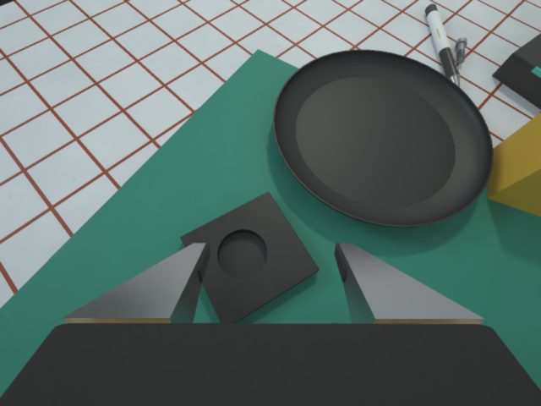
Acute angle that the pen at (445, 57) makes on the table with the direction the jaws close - 88°
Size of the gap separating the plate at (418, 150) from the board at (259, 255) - 2 centimeters
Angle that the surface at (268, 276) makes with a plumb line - 90°
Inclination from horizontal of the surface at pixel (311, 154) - 0°
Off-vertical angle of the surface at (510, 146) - 0°
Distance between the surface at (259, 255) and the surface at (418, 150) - 15 centimeters
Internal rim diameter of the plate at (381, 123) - 16 centimeters
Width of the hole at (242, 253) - 3 centimeters
